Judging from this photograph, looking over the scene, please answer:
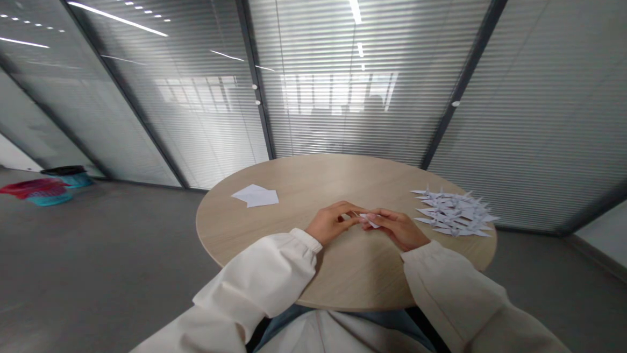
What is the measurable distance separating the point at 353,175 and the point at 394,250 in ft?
1.314

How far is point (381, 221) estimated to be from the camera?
0.990 ft

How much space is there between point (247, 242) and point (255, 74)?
1206 mm

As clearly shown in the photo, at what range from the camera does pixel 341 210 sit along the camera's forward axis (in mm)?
301

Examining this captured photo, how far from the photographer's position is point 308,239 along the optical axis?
0.281 m

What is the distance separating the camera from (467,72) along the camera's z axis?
2.652 feet

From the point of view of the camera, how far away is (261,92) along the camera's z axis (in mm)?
1117

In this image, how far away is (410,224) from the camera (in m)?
0.286

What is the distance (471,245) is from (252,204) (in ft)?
1.759

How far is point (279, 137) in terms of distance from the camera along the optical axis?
1318mm

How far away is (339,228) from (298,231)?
7.4cm

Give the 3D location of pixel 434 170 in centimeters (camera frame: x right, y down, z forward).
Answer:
(79.0, -4.7, 108.4)

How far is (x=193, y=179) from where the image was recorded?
210.6 centimetres

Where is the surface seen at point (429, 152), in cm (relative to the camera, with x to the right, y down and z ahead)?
(74.4, -20.7, 107.6)

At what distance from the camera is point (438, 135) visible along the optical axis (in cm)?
101.2

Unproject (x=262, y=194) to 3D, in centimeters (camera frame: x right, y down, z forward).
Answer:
(-16.0, 7.4, 54.6)
